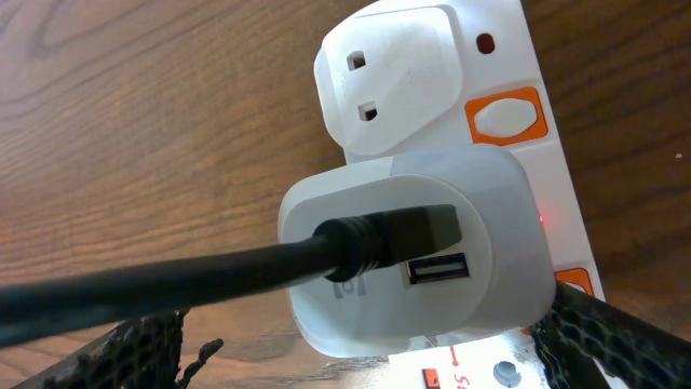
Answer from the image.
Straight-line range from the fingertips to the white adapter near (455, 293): 0.033m.
